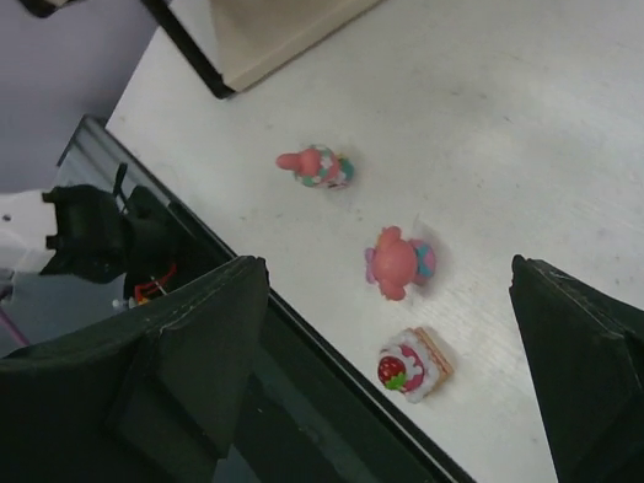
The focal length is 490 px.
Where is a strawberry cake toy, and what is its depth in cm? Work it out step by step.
Position in the image: (413, 366)
Edges: (391, 341), (431, 392)
Size in the image = sqrt((431 - 391)**2 + (392 - 341)**2) = 65 px
Actual size ~ 4.9 cm
Distance from the camera = focal length * actual size / size in the image = 490 * 4.9 / 65 = 36.9 cm
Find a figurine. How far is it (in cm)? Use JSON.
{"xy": [400, 262], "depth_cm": 38.4}
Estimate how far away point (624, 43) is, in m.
0.38
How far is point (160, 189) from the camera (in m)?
0.60
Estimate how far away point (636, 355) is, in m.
0.08
